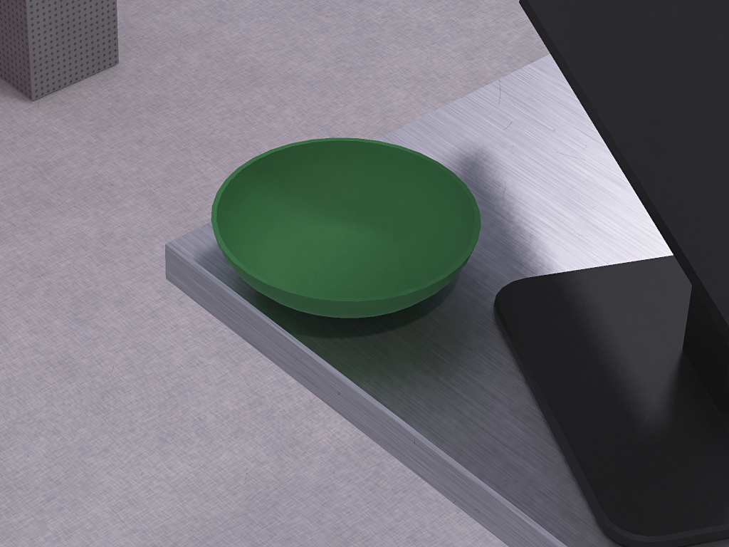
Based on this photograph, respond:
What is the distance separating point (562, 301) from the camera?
138.4 centimetres

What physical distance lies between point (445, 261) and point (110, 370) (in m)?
1.138

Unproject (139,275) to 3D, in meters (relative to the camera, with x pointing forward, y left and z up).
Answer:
(2.616, 0.242, -0.002)

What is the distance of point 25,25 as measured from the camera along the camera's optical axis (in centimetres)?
279.6

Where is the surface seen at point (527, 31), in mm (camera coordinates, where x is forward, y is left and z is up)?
(3019, -202, 301)

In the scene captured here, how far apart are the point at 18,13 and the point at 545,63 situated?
131.9 centimetres

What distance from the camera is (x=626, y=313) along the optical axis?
1.378m

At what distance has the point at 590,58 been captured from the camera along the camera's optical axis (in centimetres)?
140.2

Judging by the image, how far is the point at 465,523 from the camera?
7.665 feet

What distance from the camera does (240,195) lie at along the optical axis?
4.670 ft

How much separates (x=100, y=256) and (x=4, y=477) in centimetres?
35.7

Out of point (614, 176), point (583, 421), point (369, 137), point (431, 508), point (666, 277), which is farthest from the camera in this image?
point (369, 137)

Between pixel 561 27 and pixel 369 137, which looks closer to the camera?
pixel 561 27

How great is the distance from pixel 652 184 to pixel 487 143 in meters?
0.205

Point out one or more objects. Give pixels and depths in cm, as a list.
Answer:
- bowl [345, 226]: 144.2 cm

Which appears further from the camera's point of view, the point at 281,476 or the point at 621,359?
the point at 281,476

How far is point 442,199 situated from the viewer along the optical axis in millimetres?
1431

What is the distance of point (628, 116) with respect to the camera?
1.356m
